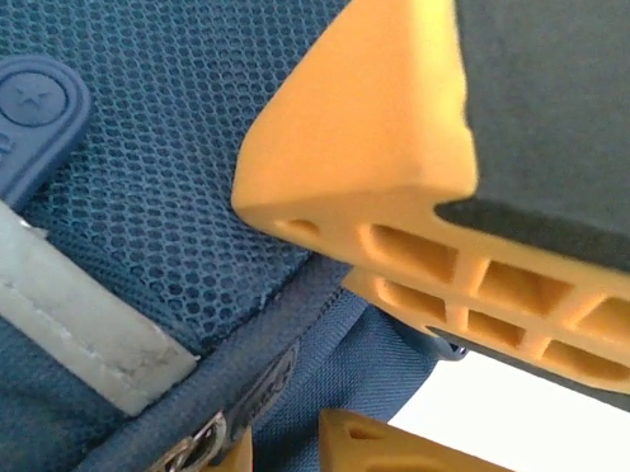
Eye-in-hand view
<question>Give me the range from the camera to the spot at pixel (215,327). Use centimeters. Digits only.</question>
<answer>6.0</answer>
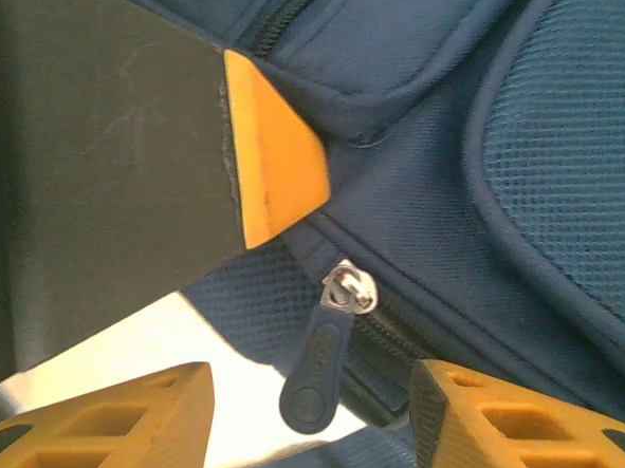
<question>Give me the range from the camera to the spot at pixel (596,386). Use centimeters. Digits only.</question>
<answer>10.0</answer>
